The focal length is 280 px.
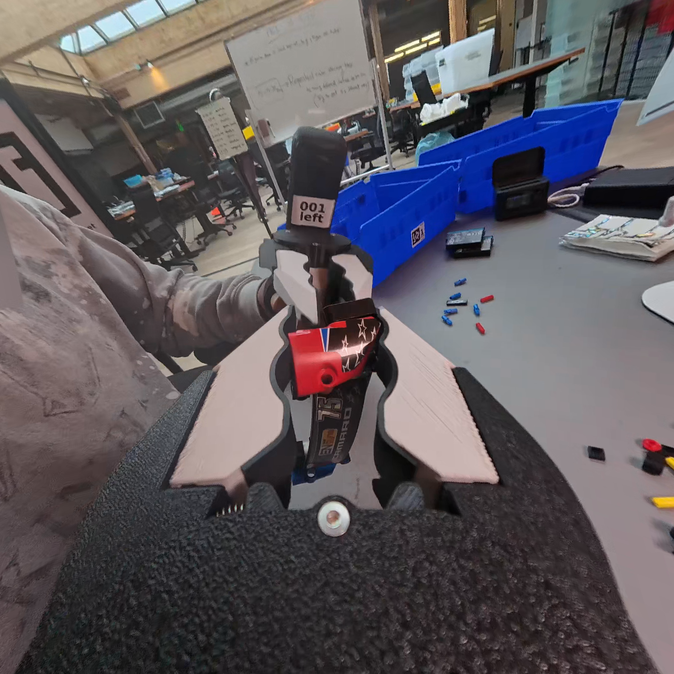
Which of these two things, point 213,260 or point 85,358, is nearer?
point 85,358

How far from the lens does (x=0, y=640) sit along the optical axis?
147 millimetres

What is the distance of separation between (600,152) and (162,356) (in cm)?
100.9

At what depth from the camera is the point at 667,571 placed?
0.461 feet

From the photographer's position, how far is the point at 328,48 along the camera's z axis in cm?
187.5

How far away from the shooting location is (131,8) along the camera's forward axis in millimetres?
4720

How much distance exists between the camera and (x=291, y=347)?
0.351 feet

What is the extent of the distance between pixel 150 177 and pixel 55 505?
5829 millimetres

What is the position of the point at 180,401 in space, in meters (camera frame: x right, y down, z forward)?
(-0.045, 0.019, 0.081)

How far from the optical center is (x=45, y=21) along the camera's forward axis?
11.979 feet

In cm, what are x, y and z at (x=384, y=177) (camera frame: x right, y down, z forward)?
(10.3, -34.7, 61.5)

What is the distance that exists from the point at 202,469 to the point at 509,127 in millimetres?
894

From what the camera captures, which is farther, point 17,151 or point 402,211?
point 17,151

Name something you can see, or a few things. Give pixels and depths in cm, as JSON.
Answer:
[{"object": "booklet", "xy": [620, 237], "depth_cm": 33.9}]

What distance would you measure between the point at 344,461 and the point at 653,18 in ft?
19.331

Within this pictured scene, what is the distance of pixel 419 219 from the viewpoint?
467 millimetres

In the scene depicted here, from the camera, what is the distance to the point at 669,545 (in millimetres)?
147

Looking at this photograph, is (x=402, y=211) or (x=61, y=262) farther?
(x=402, y=211)
